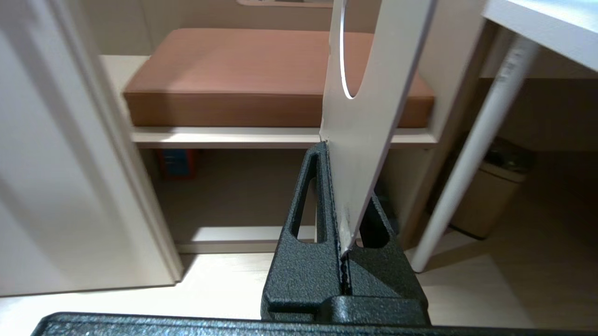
The depth of point (112, 58) is 39 in.
The bin at (490, 186) appears at a camera distance of 35 in.
Of point (442, 214) and point (465, 108), nearest the camera position is point (465, 108).
Out of point (411, 227) and point (565, 241), closest to the camera is point (411, 227).
Of the pair point (199, 85) and point (203, 206), the one farther out is point (203, 206).
